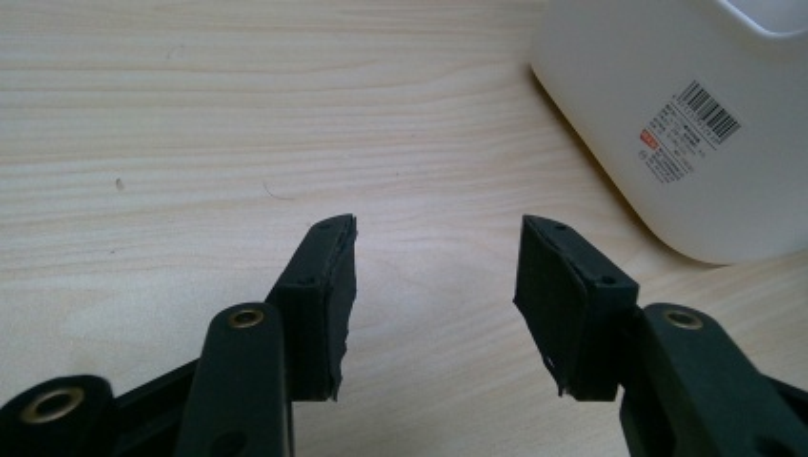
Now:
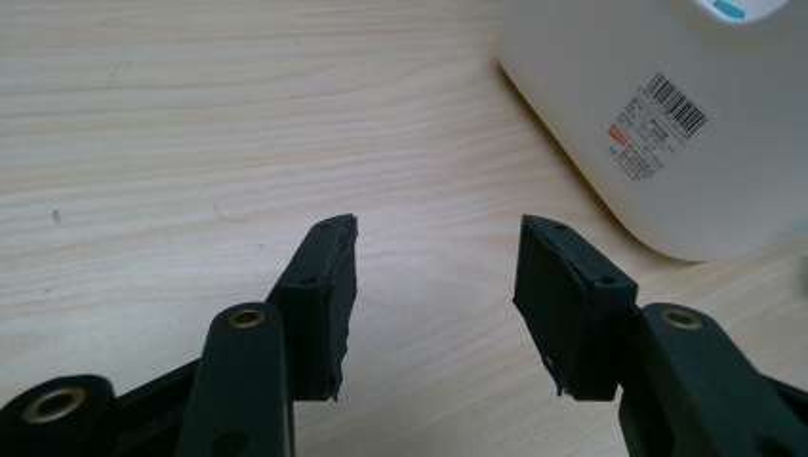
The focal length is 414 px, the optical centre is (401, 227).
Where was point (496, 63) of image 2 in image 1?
[527, 68]
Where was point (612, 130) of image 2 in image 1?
[644, 134]
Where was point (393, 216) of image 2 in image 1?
[431, 204]
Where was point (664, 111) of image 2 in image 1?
[697, 117]
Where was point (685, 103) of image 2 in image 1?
[718, 111]
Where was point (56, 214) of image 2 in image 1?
[118, 182]
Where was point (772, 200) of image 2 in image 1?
[797, 206]
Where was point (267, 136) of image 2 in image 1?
[313, 122]
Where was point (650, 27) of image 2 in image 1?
[688, 38]
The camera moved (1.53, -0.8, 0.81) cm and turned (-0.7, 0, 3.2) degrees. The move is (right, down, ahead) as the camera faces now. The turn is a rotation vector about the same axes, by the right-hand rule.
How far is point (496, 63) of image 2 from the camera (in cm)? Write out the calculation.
In image 1: (527, 68)
Lens distortion: small
Corrected for the turn = (527, 68) rotated by (0.7, 0, -3.2) degrees = (518, 55)
Shift in x = 518 - 496 = 22 px
Pixels from centre = 518 - 401 = 117 px
Depth = (focal length * move right - pixels from centre * move ahead) / shift = (414 * 1.53 - 117 * 0.81) / 22 = (633.42 - 94.77) / 22 = 538.65 / 22 = 24.5 cm
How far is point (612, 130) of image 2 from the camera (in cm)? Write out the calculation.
In image 1: (644, 134)
Lens distortion: small
Corrected for the turn = (644, 134) rotated by (0.7, 0, -3.2) degrees = (639, 115)
Shift in x = 639 - 612 = 27 px
Pixels from centre = 639 - 401 = 238 px
Depth = (focal length * move right - pixels from centre * move ahead) / shift = (414 * 1.53 - 238 * 0.81) / 27 = (633.42 - 192.78) / 27 = 440.64 / 27 = 16.3 cm
